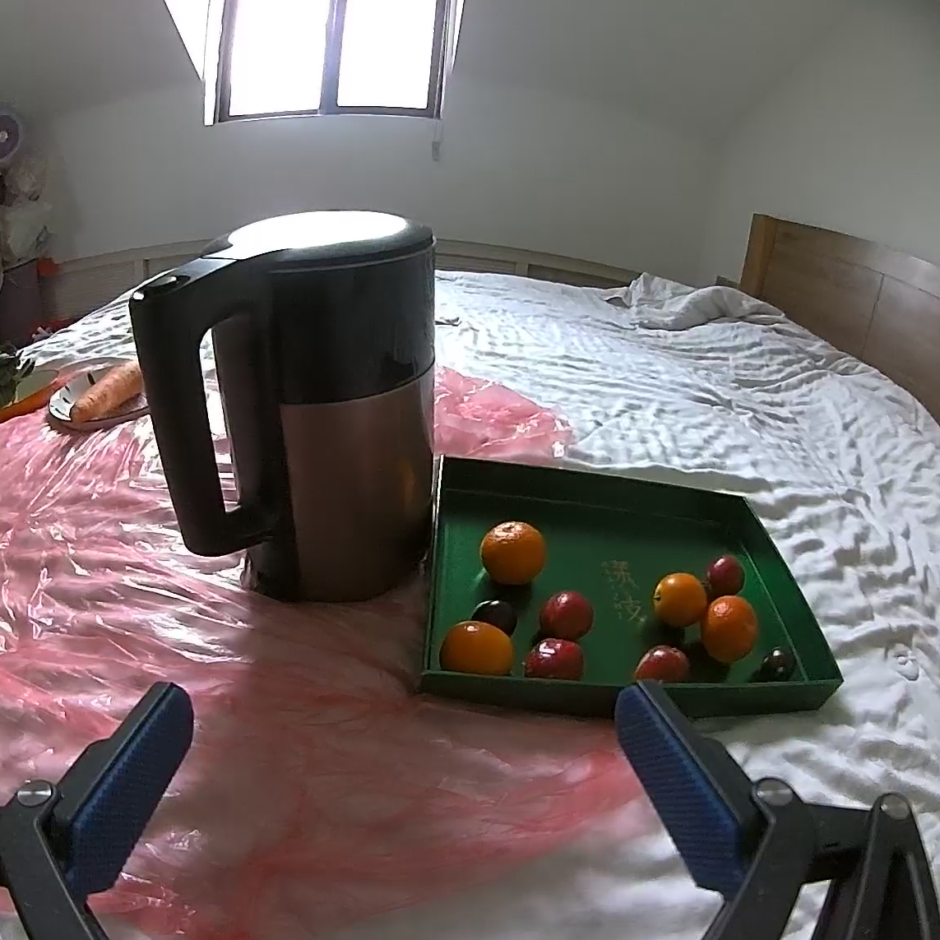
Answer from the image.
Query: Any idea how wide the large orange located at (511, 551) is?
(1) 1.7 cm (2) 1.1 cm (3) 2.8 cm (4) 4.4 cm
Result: (4) 4.4 cm
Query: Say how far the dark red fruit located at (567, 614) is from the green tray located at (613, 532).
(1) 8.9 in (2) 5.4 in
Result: (2) 5.4 in
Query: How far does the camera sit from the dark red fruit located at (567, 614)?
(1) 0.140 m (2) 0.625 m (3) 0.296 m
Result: (3) 0.296 m
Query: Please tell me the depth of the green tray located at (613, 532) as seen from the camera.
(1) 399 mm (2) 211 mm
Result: (1) 399 mm
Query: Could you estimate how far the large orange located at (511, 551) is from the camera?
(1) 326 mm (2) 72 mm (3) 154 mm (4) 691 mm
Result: (1) 326 mm
